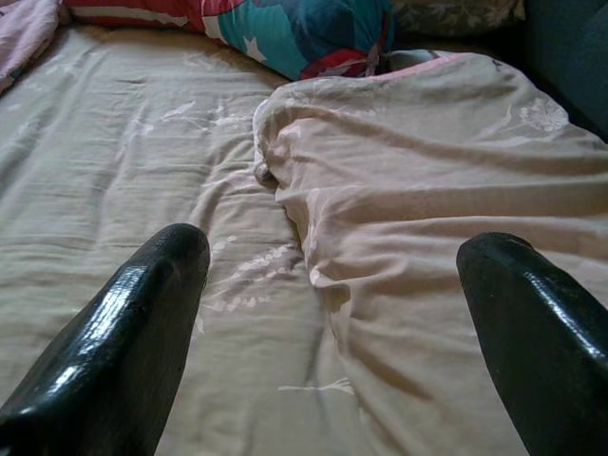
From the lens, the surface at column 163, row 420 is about 3.0 inches away.
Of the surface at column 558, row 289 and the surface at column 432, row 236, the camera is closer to the surface at column 558, row 289.
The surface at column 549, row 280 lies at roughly 2.8 inches from the camera.
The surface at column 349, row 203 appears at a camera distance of 14.9 inches.
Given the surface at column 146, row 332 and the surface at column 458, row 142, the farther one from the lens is the surface at column 458, row 142.
